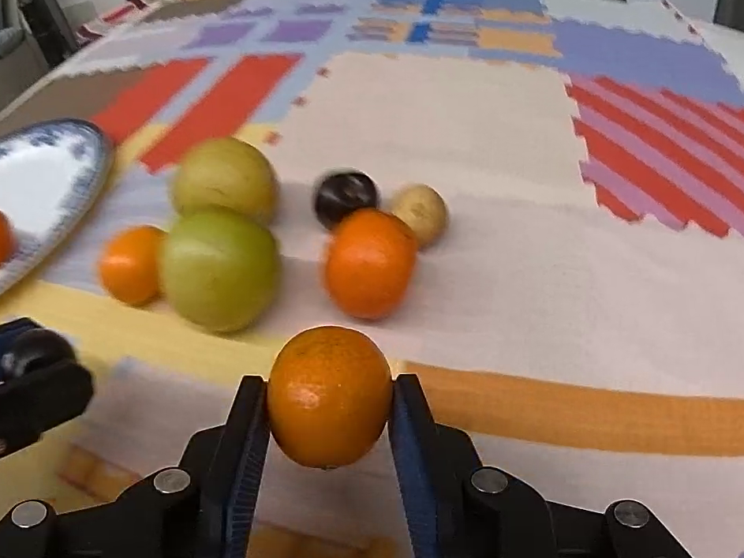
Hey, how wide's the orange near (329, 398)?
Around 2.8 cm across.

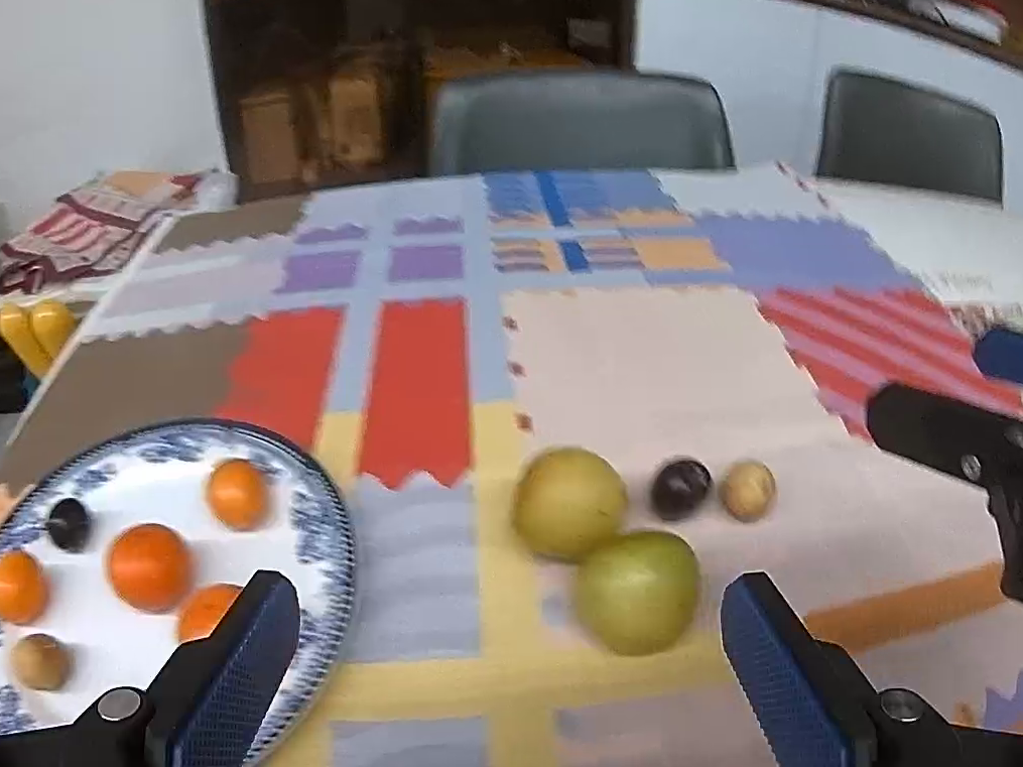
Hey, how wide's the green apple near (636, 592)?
Around 4.9 cm across.

